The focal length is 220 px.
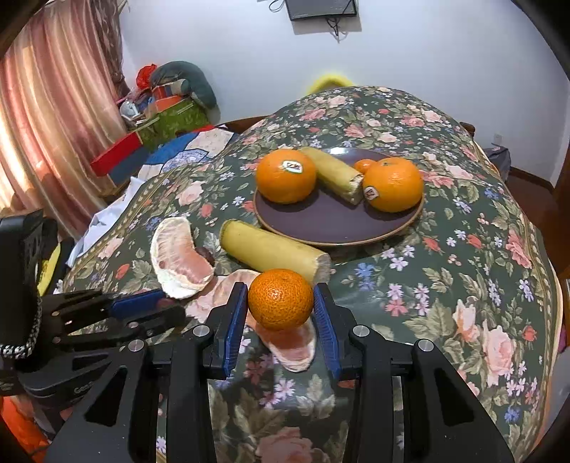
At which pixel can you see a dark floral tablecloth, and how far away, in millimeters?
(463,302), 125 millimeters

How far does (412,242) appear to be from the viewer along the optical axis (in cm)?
17.7

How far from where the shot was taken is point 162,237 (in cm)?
22.0

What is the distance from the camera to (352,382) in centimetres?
11.3

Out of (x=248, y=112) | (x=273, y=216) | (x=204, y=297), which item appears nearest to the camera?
(x=204, y=297)

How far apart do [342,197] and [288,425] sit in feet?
0.705

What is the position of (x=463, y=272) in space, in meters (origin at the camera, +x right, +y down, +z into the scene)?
(0.164, 0.032, 0.142)

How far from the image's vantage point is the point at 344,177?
0.218 metres

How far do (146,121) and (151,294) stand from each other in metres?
1.610

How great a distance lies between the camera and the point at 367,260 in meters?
0.179

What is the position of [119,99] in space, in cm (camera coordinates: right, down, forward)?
(-137.8, -118.7, 125.0)

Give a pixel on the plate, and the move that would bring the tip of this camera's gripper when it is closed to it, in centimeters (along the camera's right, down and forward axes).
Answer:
[331, 224], offset (5.1, -4.8, 8.6)

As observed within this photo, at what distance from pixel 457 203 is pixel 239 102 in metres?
1.629

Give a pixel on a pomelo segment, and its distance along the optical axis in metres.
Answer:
(292, 347), 0.131 metres

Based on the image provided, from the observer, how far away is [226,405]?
0.112 metres

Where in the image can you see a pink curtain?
(53,124)

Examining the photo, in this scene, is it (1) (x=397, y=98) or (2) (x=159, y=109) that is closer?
(1) (x=397, y=98)

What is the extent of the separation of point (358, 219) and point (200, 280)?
163 mm

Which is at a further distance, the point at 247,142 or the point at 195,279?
the point at 247,142

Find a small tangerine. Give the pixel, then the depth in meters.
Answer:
[281,299], 0.105 meters

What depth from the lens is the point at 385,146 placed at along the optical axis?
352 mm

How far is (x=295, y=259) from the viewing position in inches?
6.33
